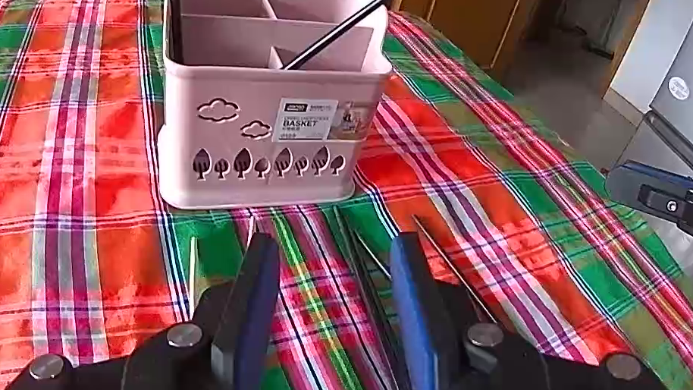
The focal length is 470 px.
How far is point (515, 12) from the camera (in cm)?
187.9
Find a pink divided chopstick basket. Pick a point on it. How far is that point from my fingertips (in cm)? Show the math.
Where the fingertips would meet: at (338, 247), depth ≈ 13.1 cm
Pink divided chopstick basket: at (249, 130), depth ≈ 29.5 cm
Forward = object depth - fingertip depth = 29.5 - 13.1 = 16.4 cm
Right of the fingertips ≈ -5.7 cm
Down from the fingertips ≈ -3.2 cm
Distance = √(forward² + right² + down²) = √(16.4² + (-5.7)² + (-3.2)²) = 17.7 cm
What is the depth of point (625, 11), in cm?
342.6
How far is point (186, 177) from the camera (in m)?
0.302
